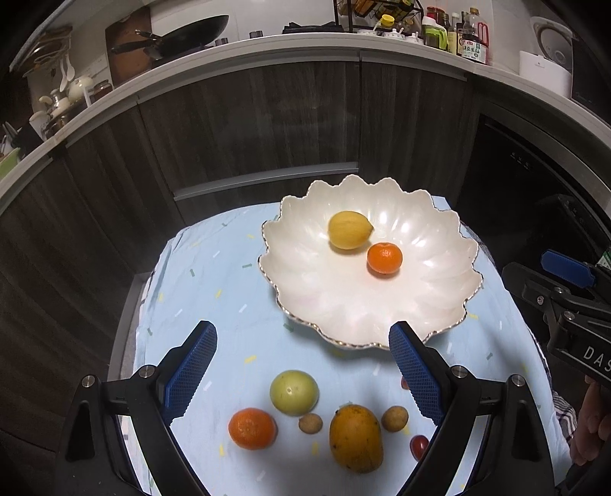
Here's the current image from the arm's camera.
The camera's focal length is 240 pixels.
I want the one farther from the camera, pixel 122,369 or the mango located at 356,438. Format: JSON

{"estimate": "pixel 122,369"}

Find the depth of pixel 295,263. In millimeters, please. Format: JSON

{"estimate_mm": 316}

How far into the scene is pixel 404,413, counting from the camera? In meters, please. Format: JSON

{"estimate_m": 0.175}

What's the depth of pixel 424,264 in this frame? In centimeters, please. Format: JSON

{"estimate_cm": 31.0}

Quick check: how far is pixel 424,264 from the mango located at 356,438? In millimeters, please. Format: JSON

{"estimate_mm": 251}

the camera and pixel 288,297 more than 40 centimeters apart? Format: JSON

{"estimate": false}

